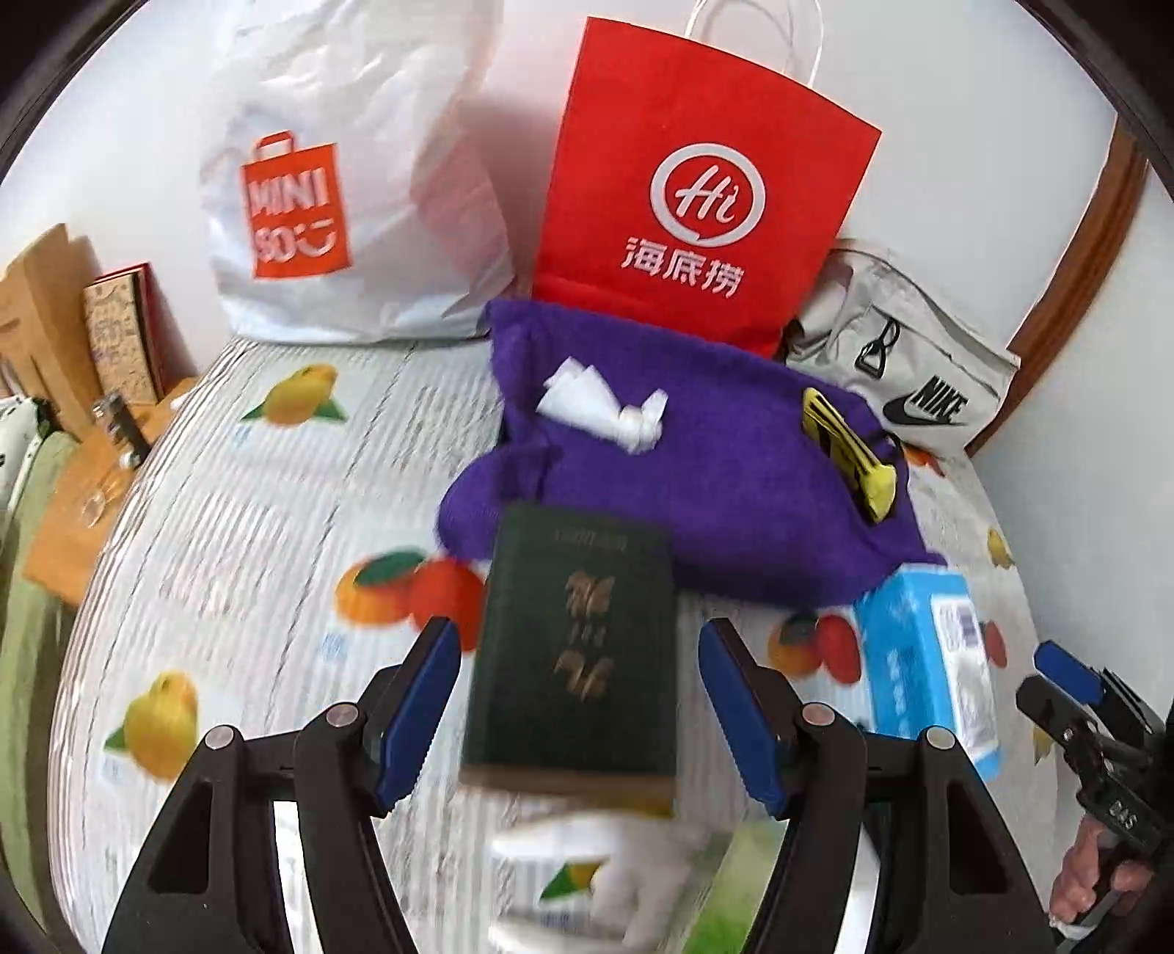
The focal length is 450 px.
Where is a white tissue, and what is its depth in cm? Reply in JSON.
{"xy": [577, 398], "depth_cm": 29.1}
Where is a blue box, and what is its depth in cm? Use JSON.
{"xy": [923, 650], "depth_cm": 20.0}
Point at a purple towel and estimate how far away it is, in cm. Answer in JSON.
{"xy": [764, 521], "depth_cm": 29.4}
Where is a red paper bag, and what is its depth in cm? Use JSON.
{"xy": [703, 187], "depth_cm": 25.4}
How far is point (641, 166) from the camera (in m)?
0.247
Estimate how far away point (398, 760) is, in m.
0.068
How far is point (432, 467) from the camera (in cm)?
26.5
